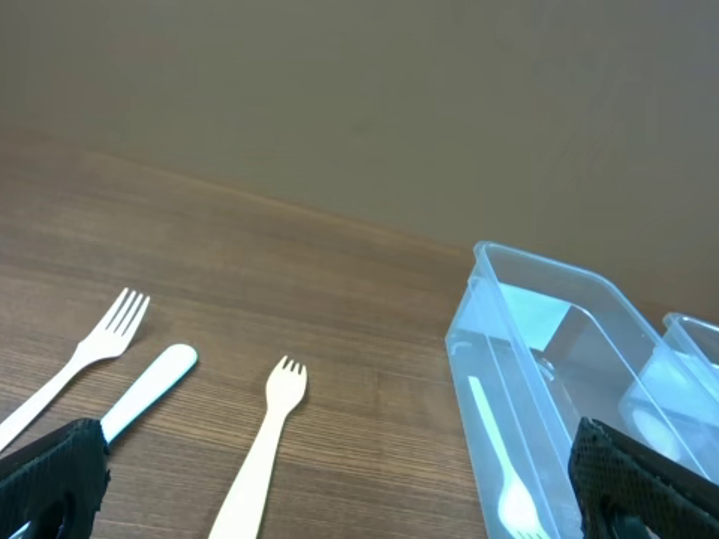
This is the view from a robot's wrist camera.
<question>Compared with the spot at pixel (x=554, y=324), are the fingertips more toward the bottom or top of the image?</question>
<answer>The fingertips are closer to the bottom edge than the spot at pixel (x=554, y=324).</answer>
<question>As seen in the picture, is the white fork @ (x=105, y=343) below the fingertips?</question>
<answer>No.</answer>
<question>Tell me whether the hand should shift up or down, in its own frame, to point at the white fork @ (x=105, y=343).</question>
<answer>Move the gripper down.</answer>
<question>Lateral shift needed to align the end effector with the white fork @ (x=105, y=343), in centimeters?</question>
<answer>About 15.9 cm to the left.</answer>
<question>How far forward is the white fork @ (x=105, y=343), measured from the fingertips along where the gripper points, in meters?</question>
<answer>Something like 0.202 m.</answer>
